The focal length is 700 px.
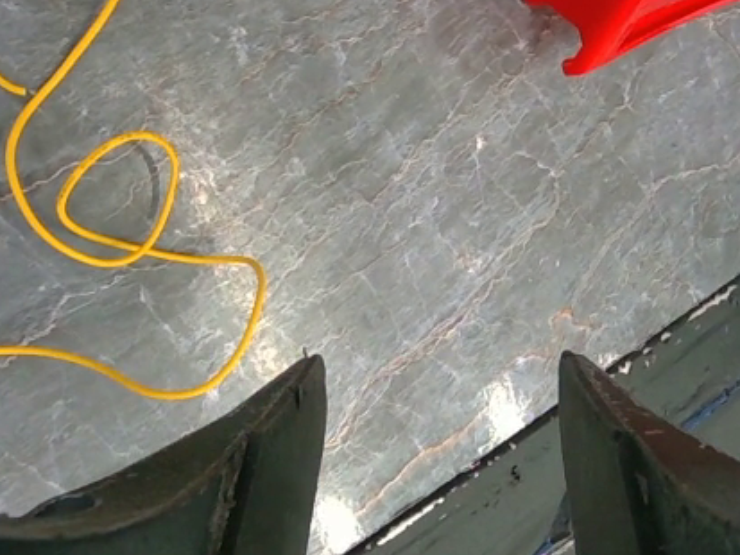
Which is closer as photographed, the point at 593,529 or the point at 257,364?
the point at 593,529

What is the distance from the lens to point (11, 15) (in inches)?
7.05

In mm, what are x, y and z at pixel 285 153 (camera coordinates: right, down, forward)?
(-25, -38, 220)

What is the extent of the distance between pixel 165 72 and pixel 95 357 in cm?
8.1

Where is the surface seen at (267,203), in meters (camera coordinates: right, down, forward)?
(-0.031, -0.023, 0.221)

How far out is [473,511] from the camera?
0.289m

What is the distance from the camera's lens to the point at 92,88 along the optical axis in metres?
0.191

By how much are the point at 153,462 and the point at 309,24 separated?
15.9cm

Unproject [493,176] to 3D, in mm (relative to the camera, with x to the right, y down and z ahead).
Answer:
(47, -38, 264)

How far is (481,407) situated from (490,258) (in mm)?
61

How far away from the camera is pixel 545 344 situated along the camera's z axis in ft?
0.968

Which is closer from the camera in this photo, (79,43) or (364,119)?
(79,43)

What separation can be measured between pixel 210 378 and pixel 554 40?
7.02 inches

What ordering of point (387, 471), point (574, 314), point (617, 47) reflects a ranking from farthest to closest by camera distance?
1. point (574, 314)
2. point (387, 471)
3. point (617, 47)

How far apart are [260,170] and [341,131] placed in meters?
0.030

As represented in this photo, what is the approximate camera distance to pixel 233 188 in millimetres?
214

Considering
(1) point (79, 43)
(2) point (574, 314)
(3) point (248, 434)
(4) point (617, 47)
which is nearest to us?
(3) point (248, 434)

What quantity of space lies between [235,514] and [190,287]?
0.135 m

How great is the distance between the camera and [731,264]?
360mm

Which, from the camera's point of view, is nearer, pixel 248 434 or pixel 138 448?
pixel 248 434

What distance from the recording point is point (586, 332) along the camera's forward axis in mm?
307

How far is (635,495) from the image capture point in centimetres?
8.3

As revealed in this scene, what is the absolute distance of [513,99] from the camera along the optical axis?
0.262 meters
